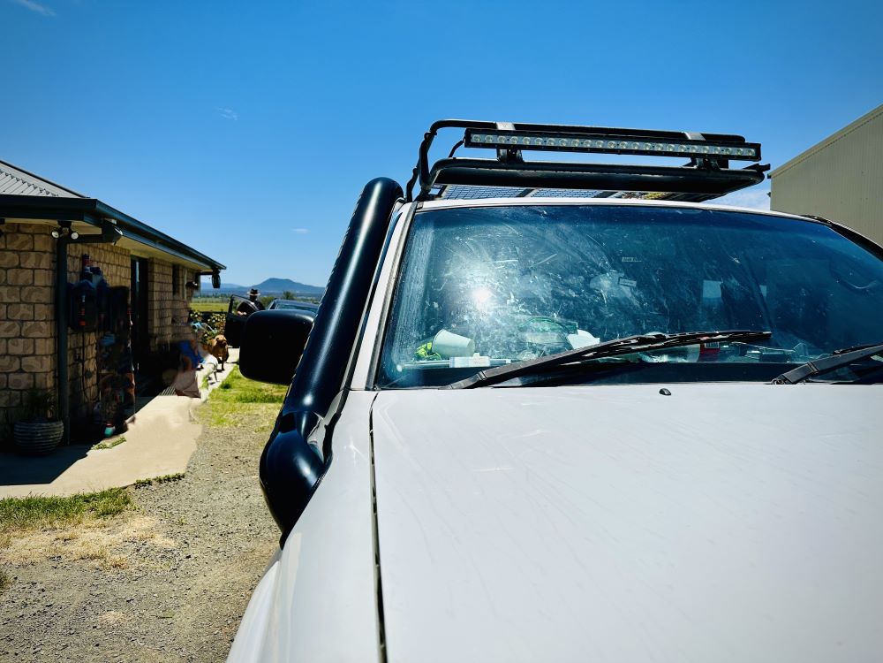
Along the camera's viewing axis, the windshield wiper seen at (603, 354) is 1.9 m out.
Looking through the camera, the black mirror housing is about 2.0 m away.
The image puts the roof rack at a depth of 2.7 m.
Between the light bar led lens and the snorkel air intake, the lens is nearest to the snorkel air intake.
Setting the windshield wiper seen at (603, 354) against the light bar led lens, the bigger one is the light bar led lens.
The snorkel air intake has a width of 0.1 m.
